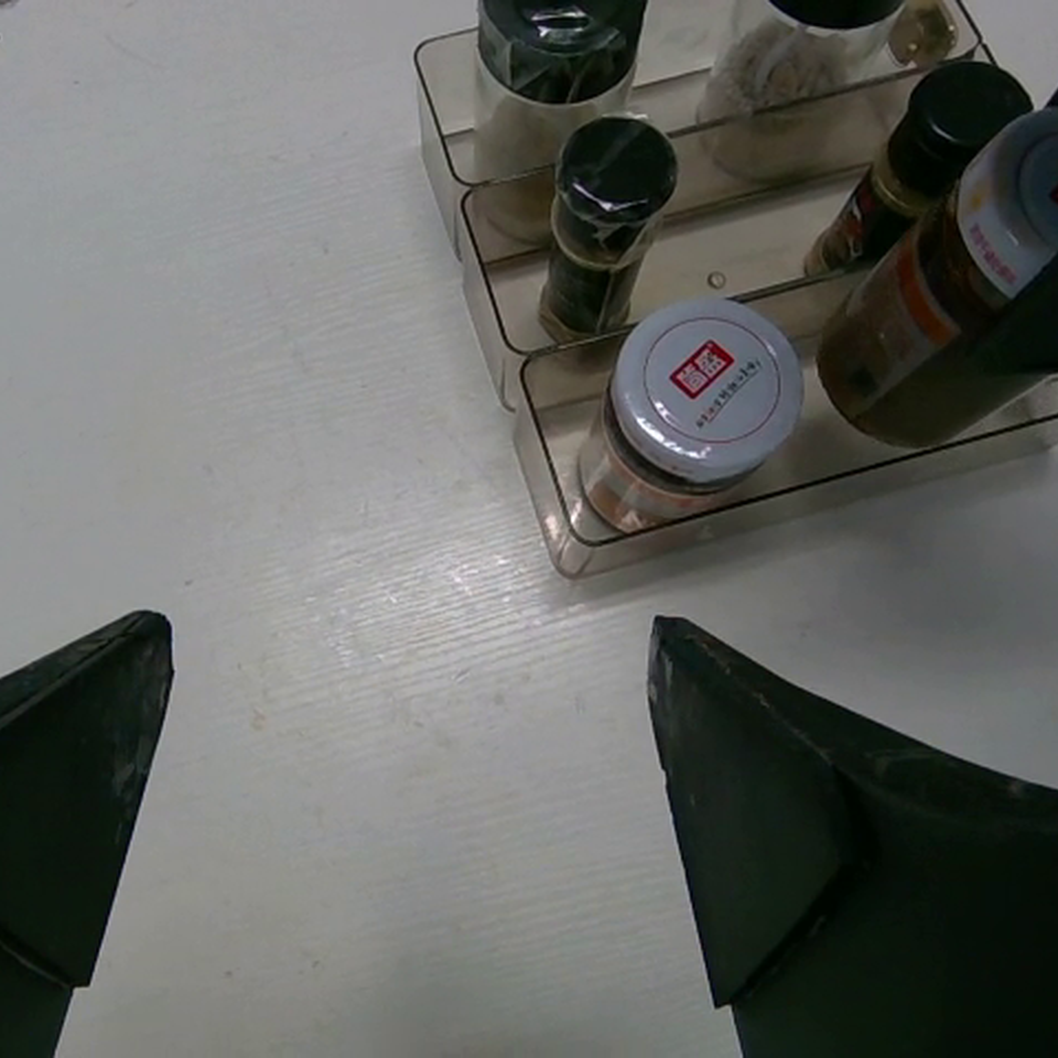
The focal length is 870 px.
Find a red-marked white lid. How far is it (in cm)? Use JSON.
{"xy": [708, 384], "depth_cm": 28.2}
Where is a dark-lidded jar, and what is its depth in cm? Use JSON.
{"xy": [616, 175], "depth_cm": 29.4}
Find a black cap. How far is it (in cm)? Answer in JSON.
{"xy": [964, 104], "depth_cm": 29.6}
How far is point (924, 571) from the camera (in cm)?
36.2
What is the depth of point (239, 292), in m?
0.410
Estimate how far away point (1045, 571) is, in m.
0.360
